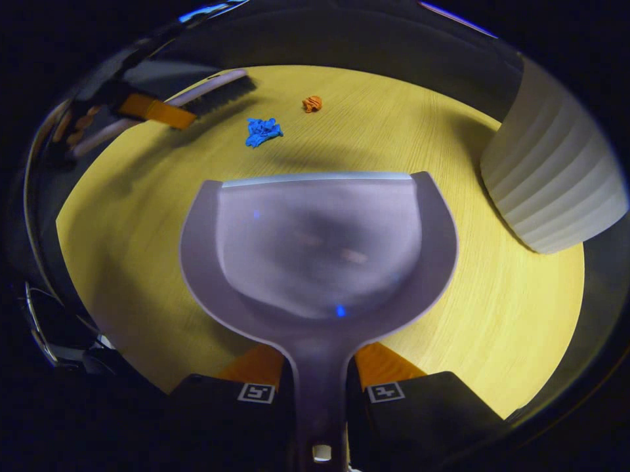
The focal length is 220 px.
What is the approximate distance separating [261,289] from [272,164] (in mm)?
137

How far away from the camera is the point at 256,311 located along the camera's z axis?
14.1cm

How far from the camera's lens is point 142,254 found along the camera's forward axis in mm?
170

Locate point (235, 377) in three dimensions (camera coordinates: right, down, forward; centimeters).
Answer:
(-3.9, 7.7, 7.4)

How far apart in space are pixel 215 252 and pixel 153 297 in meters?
0.09

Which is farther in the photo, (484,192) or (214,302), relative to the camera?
(484,192)

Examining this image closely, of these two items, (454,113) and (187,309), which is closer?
(187,309)

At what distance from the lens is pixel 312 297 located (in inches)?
5.73

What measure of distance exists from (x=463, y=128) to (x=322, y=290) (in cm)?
33.1

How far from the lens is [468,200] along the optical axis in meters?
0.17

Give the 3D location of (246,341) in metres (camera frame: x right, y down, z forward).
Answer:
(-0.054, 0.093, 0.138)

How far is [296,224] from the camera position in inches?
6.49

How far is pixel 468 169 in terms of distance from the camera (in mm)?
188

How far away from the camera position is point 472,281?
0.14 meters

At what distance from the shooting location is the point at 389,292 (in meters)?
0.14

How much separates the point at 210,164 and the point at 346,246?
18.3 centimetres

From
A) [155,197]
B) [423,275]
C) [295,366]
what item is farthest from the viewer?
[155,197]

